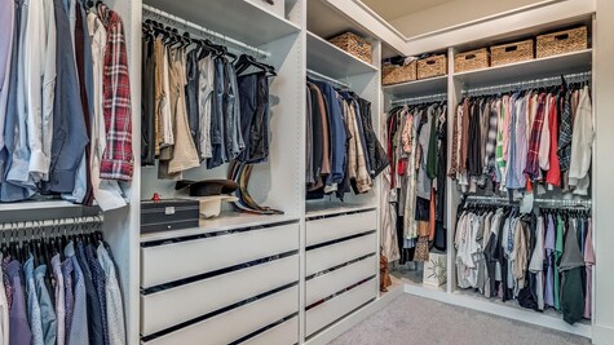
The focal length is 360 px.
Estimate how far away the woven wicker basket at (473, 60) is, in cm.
287.8
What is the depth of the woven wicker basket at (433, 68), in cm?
304.3
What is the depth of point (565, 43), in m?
2.498
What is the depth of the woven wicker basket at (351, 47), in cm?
274.8
